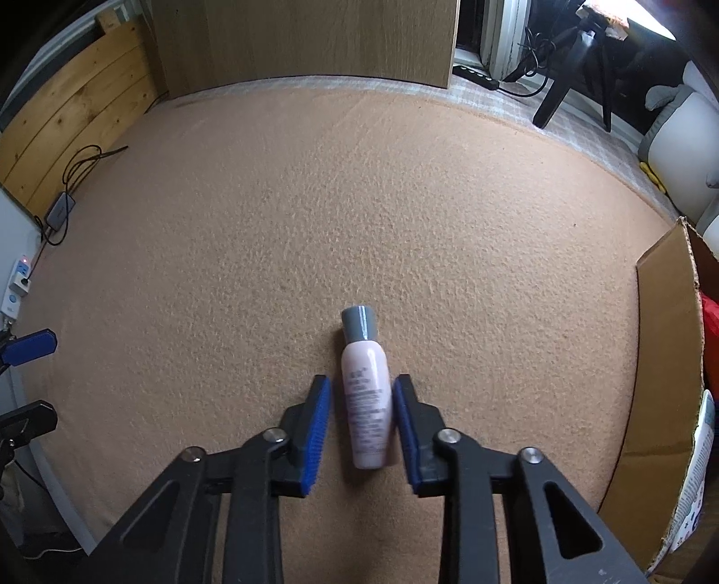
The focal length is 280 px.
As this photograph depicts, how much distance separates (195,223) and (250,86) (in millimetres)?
294

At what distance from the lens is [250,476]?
0.198 feet

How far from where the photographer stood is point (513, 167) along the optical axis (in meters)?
0.18

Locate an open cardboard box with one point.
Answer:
[664, 359]

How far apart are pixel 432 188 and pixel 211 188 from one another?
17.8cm

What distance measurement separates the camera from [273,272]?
0.16m

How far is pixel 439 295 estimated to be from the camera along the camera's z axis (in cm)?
14.3

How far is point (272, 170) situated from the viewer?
19.2cm

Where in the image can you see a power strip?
[11,301]

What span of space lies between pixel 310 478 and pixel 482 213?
0.17 m

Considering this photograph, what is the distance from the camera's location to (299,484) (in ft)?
0.21

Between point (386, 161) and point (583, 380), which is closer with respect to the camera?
point (583, 380)

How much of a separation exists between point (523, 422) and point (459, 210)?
0.431 feet

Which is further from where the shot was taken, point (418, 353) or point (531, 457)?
point (418, 353)

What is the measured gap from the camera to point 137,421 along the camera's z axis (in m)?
0.13

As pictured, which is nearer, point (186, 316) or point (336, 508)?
point (336, 508)

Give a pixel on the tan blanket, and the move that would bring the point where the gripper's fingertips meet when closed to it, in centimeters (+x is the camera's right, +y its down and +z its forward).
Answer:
[359, 202], offset (-0.2, -10.7, 4.1)

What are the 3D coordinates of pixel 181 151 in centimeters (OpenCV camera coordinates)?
(-21.0, -18.7, 23.3)

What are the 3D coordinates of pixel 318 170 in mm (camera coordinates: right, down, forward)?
(-32, -105, 187)

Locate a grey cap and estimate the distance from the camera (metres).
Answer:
(359,325), 0.123 metres

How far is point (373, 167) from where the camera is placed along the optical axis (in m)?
0.18
